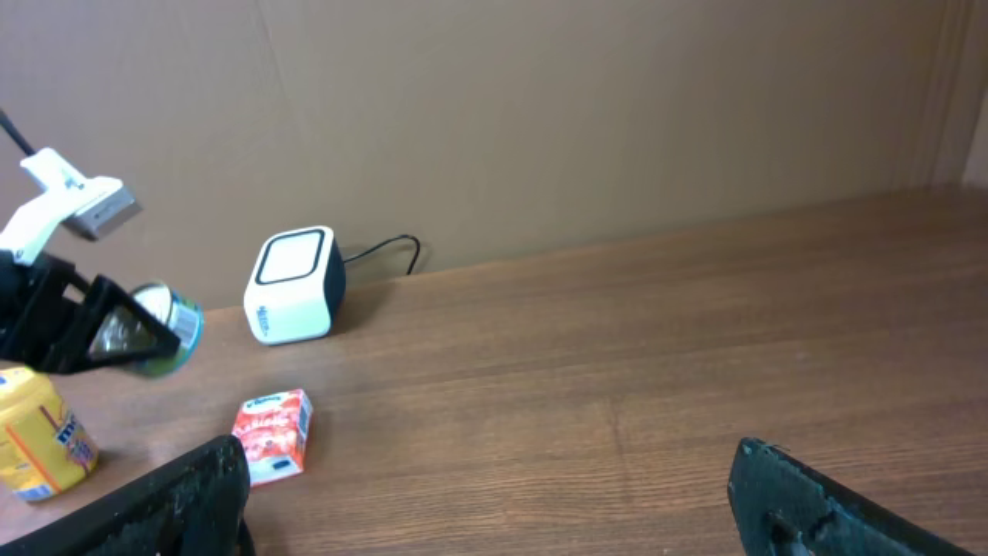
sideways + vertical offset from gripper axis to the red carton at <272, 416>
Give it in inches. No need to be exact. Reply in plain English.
Aligning the claw with the red carton at <272, 416> in the end effector's frame takes 7 inches left and 7 inches down.

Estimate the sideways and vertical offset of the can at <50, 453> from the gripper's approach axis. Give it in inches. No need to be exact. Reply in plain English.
To line the gripper up with the can at <50, 453> in its own frame, it should move 13 inches left and 8 inches down.

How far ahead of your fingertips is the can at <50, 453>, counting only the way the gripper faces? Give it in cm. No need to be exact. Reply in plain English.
For the fingertips to be even with the can at <50, 453>, the arm must advance 21 centimeters.

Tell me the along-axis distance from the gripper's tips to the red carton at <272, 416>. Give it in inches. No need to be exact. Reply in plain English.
Counting only the direction the gripper points, the red carton at <272, 416> is ahead of the jaw tips by 9 inches.

